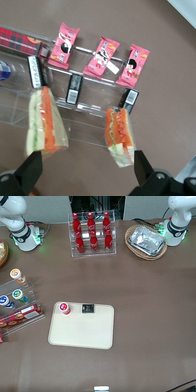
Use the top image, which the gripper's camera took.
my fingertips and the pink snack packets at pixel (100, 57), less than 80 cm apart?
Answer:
yes
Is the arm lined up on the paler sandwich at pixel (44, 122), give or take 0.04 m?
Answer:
no
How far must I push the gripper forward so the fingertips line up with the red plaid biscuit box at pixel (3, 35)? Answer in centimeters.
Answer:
24.6
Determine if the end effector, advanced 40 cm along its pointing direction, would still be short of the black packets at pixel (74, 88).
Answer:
no
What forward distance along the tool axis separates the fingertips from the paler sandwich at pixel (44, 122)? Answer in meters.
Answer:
0.145
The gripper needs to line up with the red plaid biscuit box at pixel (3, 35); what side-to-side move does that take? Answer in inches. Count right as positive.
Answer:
-8.8
